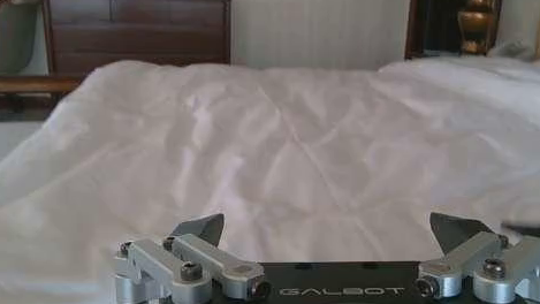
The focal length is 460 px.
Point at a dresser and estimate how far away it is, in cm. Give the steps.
Pixel: (98, 25)
Opposite edges: (45, 30), (229, 30)
Size in pixels = 229 - 45 = 184 px
Physical size ≈ 113.5 cm
Depth = focal length × physical size / size in pixels = 460 × 113.5 / 184 = 283.8 cm
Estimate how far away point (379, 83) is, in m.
1.46
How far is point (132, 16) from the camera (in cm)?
290.2
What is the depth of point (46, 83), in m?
1.52
